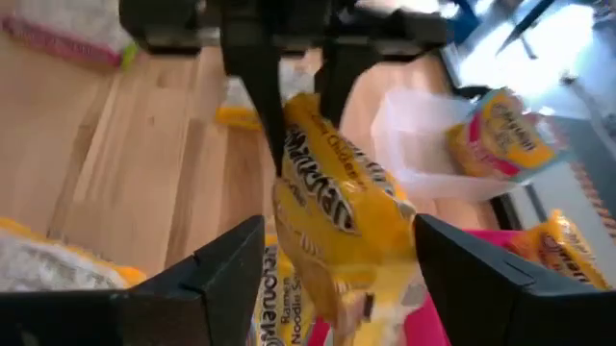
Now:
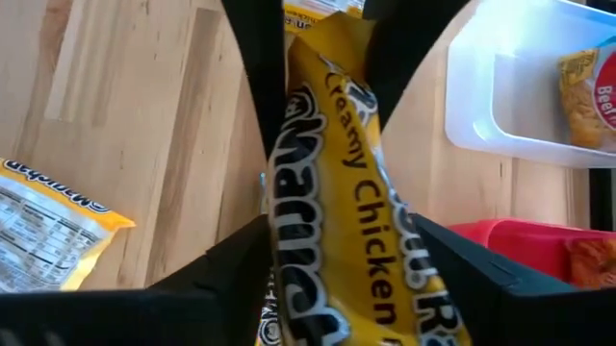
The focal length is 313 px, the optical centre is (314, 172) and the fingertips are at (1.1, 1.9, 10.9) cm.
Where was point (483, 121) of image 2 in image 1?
[403, 170]
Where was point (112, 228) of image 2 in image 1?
[128, 278]
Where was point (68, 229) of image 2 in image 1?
[95, 279]
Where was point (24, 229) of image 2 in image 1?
[59, 282]
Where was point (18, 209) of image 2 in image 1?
[54, 267]
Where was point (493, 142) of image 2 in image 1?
[413, 182]
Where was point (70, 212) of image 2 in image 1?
[96, 268]
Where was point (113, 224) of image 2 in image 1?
[129, 275]
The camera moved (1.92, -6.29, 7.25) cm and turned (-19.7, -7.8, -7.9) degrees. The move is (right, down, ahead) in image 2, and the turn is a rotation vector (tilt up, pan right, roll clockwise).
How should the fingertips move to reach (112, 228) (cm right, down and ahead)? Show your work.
Same point in image 1: (128, 278)
Lens distortion: small
Without the rotation = (128, 278) rotated by (19.7, 7.8, 7.9) degrees = (183, 143)
Shift in y = 143 − 228 = -85 px
Pixels from centre = 143 − 172 = -29 px
Depth = (focal length × move down − pixels from centre × move ahead) ÷ shift = (313 × (-6.29) − (-29) × 7.25) ÷ (-85) = (-1968.77 − (-210.25)) ÷ (-85) = -1758.52 ÷ (-85) = 20.7 cm
Right of the camera = (x − centre x) × depth ÷ focal length = (112 − 314) × 20.7 ÷ 313 = -13.4 cm
Down from the camera = (y − centre y) × depth ÷ focal length = (228 − 172) × 20.7 ÷ 313 = 3.7 cm
From the fingertips = (right, down, depth) − fingertips = (-13.4, 3.7, 20.7) − (1.1, 1.9, 10.9) = (-14.5, 1.8, 9.8) cm
Between the fingers? no
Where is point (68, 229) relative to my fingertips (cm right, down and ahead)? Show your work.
Same point in image 1: (95, 279)
Lens distortion: small
Without the rotation = (95, 279) rotated by (19.7, 7.8, 7.9) degrees = (156, 139)
Shift in y = 139 − 229 = -90 px
Pixels from centre = 139 − 172 = -33 px
Depth = (focal length × move down − pixels from centre × move ahead) ÷ shift = (313 × (-6.29) − (-33) × 7.25) ÷ (-90) = (-1968.77 − (-239.25)) ÷ (-90) = -1729.52 ÷ (-90) = 19.2 cm
Right of the camera ≈ -15.3 cm
Down from the camera ≈ 3.5 cm
From the fingertips = (right, down, depth) − fingertips = (-15.3, 3.5, 19.2) − (1.1, 1.9, 10.9) = (-16.4, 1.6, 8.3) cm
Between the fingers? no
